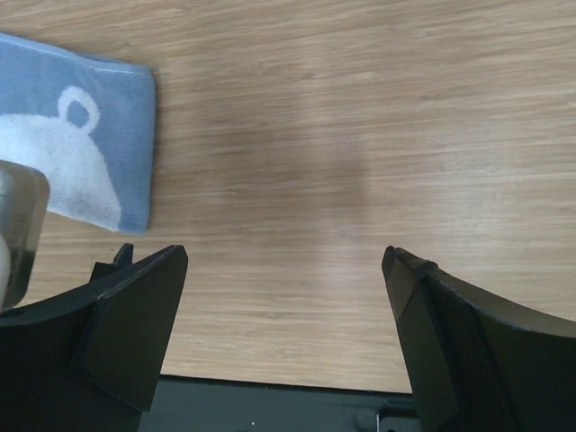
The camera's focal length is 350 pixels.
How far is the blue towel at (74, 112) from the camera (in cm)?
27.0
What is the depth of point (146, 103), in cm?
25.7
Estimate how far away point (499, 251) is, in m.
0.239
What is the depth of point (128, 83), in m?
0.250
